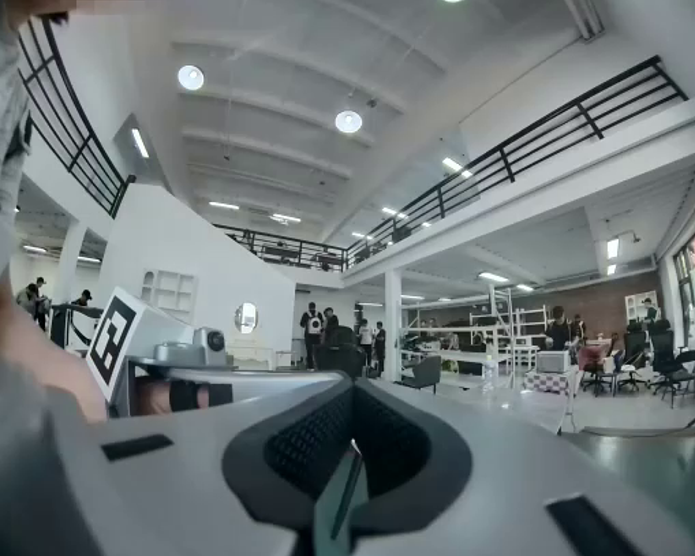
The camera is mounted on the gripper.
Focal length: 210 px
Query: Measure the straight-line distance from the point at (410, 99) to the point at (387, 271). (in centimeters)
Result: ~417.9 cm
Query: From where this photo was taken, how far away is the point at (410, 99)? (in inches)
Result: ~151.0 in
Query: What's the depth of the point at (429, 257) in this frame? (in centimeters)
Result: ~328.3 cm
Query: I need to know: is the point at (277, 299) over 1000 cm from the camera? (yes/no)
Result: No
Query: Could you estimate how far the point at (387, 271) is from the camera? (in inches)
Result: ~169.1 in
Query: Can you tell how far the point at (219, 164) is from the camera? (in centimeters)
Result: ~568.8 cm
